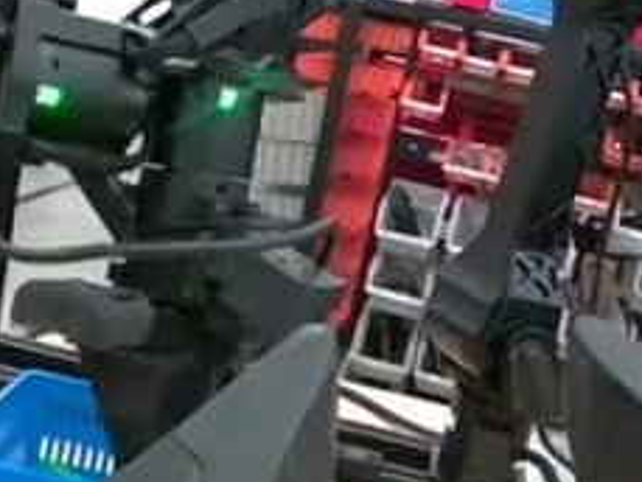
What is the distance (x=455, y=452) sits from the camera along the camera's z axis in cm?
60.0

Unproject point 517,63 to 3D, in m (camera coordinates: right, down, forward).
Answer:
(0.468, -0.425, 2.124)

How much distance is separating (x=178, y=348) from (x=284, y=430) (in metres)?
0.353

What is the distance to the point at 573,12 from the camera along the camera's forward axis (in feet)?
1.774

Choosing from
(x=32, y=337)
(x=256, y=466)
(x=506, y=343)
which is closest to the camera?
(x=256, y=466)

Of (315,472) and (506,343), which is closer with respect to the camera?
(315,472)

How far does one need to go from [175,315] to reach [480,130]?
1951 millimetres

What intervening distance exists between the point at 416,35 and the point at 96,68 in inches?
79.61

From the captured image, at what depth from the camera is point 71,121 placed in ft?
1.374

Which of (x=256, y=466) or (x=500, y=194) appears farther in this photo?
(x=500, y=194)

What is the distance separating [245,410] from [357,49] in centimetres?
248.6

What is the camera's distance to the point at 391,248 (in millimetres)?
2269

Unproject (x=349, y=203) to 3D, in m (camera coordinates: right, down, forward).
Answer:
(0.081, -0.109, 2.566)

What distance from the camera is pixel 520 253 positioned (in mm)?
557

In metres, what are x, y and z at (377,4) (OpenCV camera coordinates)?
(0.153, -0.646, 2.432)

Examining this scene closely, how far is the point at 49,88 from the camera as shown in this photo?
0.410 m

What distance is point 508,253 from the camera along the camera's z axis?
1.828ft

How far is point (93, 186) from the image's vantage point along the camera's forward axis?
0.447 m

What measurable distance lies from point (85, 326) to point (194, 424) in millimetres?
322

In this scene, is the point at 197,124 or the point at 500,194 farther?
the point at 500,194

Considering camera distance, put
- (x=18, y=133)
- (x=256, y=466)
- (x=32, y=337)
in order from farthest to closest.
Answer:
(x=32, y=337) → (x=18, y=133) → (x=256, y=466)

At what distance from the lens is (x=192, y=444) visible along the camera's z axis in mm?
73
